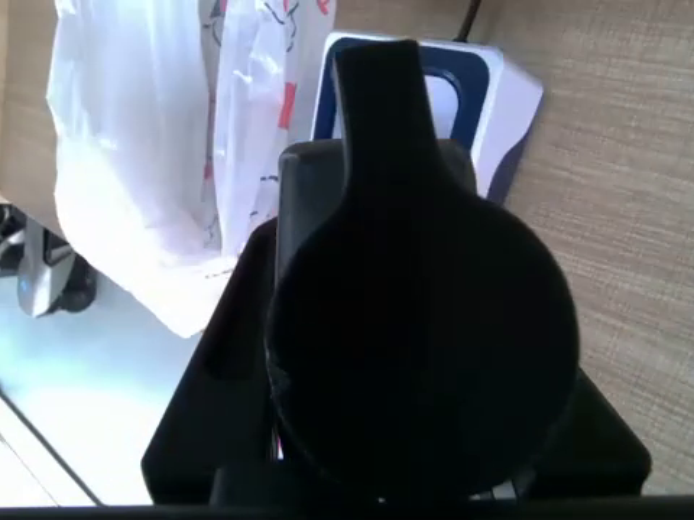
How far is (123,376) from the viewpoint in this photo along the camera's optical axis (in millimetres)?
1808

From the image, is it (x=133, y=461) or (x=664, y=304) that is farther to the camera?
(x=133, y=461)

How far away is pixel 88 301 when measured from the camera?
1.84 meters

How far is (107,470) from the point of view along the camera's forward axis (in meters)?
1.91

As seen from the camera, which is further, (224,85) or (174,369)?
(174,369)

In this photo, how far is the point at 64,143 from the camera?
35.6cm

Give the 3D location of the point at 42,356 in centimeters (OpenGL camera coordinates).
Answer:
(-151.4, -47.8, -221.6)

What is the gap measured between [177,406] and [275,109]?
0.23 meters

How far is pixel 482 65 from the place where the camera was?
20.5 cm

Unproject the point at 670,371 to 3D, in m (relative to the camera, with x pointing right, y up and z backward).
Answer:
(0.143, -0.050, -0.216)

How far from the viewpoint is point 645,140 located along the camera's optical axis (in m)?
0.22

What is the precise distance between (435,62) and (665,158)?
0.362ft

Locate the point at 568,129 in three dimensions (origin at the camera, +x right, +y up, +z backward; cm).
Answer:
(10.8, 6.4, -23.6)

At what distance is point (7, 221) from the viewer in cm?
177.5

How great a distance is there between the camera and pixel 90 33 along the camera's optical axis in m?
0.37

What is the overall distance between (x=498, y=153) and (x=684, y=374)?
5.01 inches

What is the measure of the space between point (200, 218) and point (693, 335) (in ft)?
1.08

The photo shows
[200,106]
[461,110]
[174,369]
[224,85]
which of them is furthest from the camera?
[174,369]

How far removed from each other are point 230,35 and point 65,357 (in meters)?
2.28

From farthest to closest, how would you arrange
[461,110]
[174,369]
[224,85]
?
1. [174,369]
2. [224,85]
3. [461,110]

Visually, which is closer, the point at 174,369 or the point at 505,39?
the point at 505,39

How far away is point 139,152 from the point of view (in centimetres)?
37.9

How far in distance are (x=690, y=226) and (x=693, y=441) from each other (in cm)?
9.4
